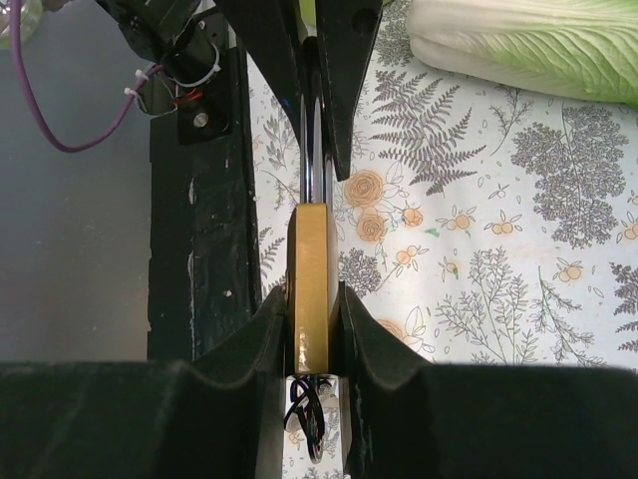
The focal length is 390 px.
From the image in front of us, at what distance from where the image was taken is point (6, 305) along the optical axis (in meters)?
0.483

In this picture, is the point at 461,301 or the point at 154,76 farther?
the point at 154,76

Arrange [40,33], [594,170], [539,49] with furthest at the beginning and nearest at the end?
[40,33] > [594,170] > [539,49]

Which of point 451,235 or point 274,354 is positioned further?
point 451,235

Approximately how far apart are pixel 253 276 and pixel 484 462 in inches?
14.60

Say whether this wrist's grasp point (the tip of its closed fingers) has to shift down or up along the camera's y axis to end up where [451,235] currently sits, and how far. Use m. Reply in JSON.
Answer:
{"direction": "up", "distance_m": 0.027}

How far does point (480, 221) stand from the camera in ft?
1.124

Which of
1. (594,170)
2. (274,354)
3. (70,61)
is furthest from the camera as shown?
(70,61)

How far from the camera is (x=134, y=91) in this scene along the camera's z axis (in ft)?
1.690

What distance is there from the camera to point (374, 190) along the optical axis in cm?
38.0

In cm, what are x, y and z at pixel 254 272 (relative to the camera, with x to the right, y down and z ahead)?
(-6.5, 2.9, 39.4)

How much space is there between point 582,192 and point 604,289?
0.083 meters

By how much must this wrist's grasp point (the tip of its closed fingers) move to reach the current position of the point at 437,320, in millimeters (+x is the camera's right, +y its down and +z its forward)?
(101, 46, 180)

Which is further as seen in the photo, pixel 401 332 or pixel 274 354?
pixel 401 332

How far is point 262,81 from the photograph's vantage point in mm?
462

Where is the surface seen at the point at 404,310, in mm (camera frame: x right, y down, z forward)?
(74, 58, 340)

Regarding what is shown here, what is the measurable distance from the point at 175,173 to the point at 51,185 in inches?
7.89

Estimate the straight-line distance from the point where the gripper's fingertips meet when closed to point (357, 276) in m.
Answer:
0.215

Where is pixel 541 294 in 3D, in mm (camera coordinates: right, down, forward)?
(179, 41, 312)

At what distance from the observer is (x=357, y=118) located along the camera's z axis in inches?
16.12

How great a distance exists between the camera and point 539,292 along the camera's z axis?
313 mm

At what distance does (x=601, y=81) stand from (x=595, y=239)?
124 mm

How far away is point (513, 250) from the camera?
12.90 inches

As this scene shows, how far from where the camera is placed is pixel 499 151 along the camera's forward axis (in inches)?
13.99

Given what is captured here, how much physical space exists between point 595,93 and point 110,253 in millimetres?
507

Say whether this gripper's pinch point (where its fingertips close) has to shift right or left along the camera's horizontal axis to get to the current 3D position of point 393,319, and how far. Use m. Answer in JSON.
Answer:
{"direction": "right", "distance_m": 0.066}

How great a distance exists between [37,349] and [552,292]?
1.764 ft
